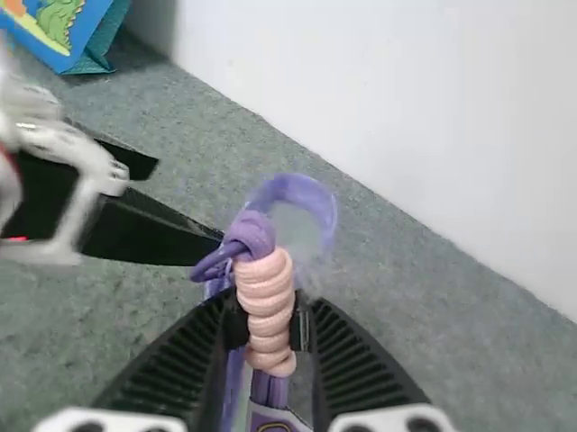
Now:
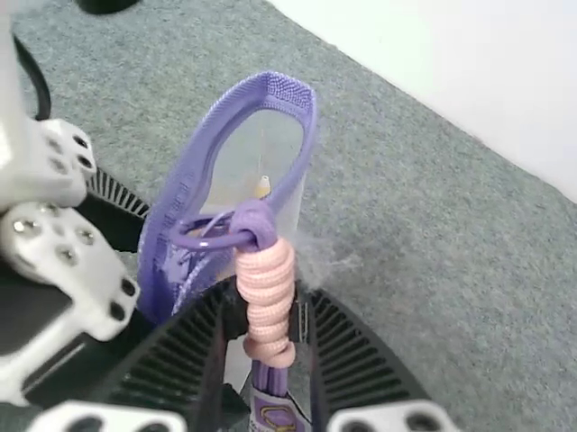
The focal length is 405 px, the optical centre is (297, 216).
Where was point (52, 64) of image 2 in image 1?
hidden
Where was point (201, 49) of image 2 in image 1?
[194, 153]
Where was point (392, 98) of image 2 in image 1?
[371, 203]
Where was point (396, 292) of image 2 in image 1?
hidden
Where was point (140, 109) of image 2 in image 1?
hidden
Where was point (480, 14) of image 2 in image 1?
[447, 135]
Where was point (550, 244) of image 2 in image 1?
[528, 349]
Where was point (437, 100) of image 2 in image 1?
[412, 206]
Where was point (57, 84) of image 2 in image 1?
hidden
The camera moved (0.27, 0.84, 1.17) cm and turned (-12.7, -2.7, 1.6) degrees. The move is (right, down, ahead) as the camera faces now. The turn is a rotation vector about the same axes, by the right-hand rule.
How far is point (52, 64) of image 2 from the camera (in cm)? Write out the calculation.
Match in image 1: hidden, so can't triangulate
Depth ≈ 41.9 cm
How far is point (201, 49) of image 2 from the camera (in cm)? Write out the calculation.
Match in image 1: (194, 153)
Lens distortion: small
Without the rotation = (194, 153) rotated by (12.7, 2.7, -1.6) degrees = (205, 60)
Disparity in y = 60 - 49 = 11 px
Pixels from centre = 60 - 216 = -156 px
Depth = (focal length · move down - pixels from centre · move ahead) / disparity = (405 · 0.84 - (-156) · 1.17) / 11 = (340.2 - (-182.52)) / 11 = 522.72 / 11 = 47.5 cm
